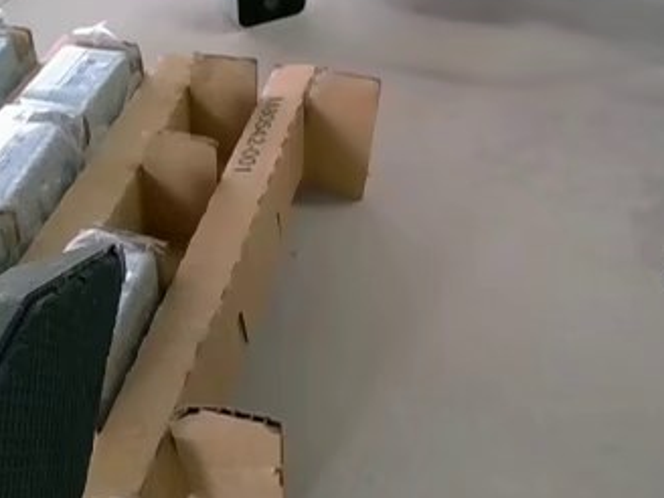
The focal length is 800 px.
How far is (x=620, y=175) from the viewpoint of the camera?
310 mm

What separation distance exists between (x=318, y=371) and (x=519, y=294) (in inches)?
2.84

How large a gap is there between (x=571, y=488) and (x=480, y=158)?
14.2 cm

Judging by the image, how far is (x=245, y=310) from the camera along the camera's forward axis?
0.232m

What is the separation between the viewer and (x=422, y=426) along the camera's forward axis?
225 mm

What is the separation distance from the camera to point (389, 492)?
211 millimetres

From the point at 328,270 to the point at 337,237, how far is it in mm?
16

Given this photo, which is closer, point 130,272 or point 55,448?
point 55,448

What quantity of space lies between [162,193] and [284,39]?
0.489 feet

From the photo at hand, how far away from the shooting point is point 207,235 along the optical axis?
0.739 ft

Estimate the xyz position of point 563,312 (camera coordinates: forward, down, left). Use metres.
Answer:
(0.258, 0.020, -0.074)

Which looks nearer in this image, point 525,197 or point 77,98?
point 77,98

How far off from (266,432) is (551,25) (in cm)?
28.9

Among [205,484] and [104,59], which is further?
[104,59]

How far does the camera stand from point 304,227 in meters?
0.284

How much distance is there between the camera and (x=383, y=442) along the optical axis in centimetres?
22.2

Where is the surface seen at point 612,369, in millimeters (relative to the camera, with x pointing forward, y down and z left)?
(241, 36, -84)

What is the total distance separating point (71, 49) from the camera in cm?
27.6

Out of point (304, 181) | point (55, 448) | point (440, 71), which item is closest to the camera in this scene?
point (55, 448)

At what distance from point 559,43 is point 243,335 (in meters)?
0.233

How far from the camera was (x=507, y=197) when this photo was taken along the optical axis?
0.299 m

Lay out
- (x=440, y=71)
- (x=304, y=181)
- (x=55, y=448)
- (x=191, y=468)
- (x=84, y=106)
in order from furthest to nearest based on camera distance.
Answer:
(x=440, y=71), (x=304, y=181), (x=84, y=106), (x=191, y=468), (x=55, y=448)

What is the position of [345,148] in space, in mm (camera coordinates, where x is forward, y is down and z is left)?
(283, -35, -5)
